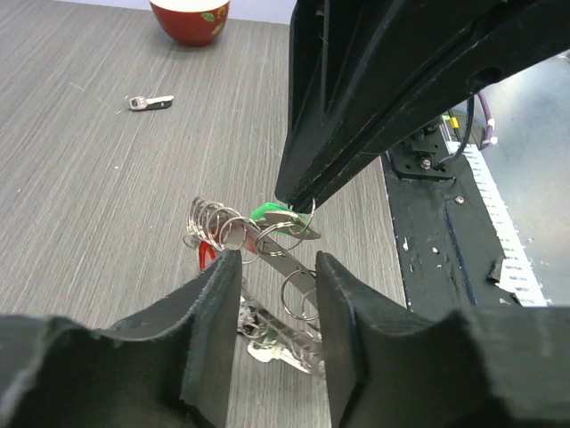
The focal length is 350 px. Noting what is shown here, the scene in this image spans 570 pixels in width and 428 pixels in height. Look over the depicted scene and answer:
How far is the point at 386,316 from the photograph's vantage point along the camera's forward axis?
0.256 feet

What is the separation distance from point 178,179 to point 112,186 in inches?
2.55

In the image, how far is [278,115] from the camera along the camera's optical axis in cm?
44.0

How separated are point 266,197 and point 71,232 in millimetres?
182

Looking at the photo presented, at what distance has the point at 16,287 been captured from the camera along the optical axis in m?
0.28

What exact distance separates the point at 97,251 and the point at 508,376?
1.084ft

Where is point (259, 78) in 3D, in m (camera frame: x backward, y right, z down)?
(-0.486, -0.036, -0.190)

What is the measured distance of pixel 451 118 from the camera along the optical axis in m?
0.47

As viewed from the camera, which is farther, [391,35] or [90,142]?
[90,142]

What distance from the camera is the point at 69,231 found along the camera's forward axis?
12.36 inches

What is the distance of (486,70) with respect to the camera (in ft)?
0.31

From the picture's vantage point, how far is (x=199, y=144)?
1.300 ft

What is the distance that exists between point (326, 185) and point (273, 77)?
409 mm

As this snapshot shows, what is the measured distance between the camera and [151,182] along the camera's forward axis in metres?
0.36

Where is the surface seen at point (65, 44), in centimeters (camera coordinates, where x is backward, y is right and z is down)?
(-50.4, -32.1, -25.0)

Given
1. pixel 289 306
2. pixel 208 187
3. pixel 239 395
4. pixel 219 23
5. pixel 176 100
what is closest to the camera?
pixel 239 395

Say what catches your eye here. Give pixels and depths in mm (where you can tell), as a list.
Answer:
- red tag [205,257]
- loose small key [147,102]: 428 mm
- keyring [283,267]
